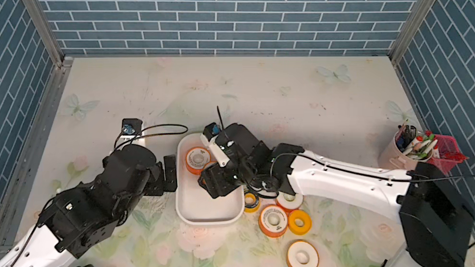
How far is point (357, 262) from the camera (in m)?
0.817
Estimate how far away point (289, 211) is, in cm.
87.4
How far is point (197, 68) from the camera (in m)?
1.214
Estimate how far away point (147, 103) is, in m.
1.111
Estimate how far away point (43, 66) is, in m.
1.201
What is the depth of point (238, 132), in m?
0.656
